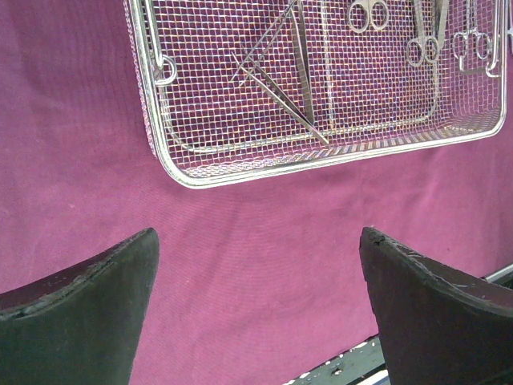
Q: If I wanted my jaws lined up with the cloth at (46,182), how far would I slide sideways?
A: Left 5.7 inches
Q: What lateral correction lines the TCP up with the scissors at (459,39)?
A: Right 9.2 inches
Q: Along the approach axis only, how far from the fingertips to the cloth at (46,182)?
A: 2.9 inches
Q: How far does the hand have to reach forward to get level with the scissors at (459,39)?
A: 12.2 inches
